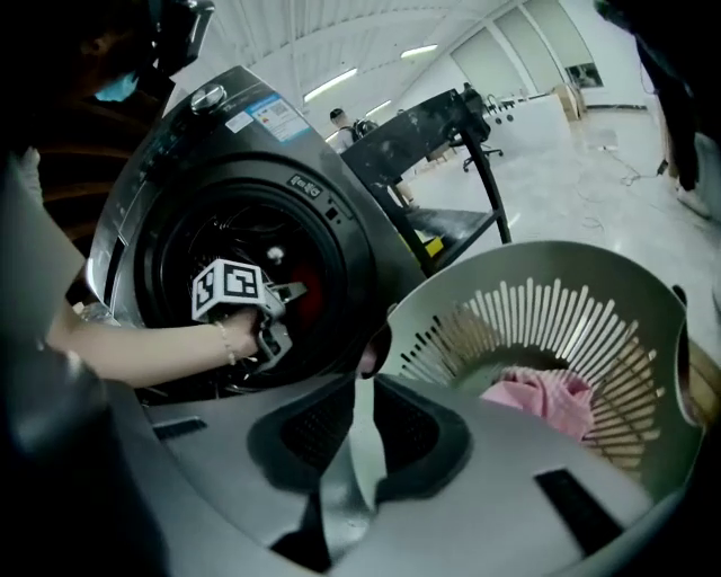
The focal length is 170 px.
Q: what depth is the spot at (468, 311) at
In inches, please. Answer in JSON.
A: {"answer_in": 10.3}
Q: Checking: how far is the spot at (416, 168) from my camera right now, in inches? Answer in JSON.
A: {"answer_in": 133.3}
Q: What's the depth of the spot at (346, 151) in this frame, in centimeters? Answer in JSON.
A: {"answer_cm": 37.2}
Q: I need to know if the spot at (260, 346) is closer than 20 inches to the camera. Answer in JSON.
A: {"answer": true}
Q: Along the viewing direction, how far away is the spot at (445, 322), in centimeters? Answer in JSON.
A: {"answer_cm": 27.1}
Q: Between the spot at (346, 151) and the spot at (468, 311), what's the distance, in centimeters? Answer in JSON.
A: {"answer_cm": 47.1}
